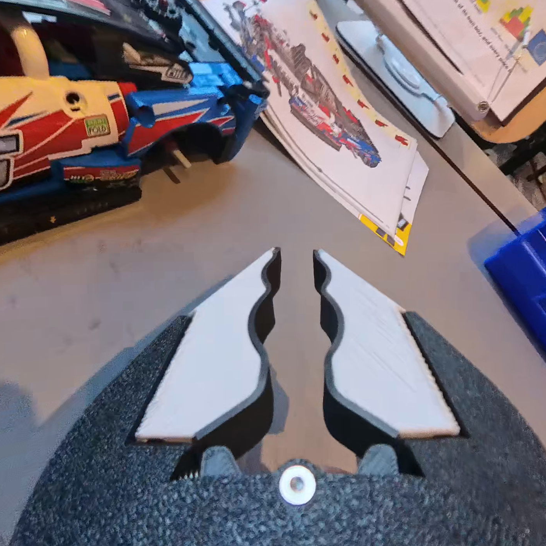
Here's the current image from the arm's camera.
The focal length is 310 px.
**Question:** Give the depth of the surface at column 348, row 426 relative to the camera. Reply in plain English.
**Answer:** That's 0.068 m.

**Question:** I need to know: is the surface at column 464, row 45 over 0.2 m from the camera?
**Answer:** yes

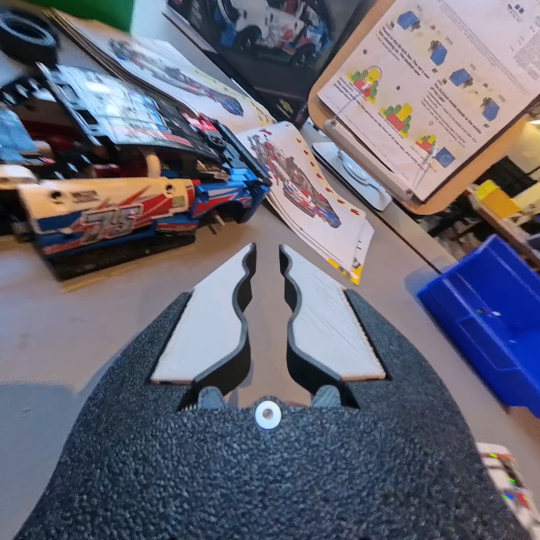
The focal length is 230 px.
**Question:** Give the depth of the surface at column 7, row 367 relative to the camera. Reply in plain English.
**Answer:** That's 0.111 m.

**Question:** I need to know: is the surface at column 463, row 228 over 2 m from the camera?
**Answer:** yes

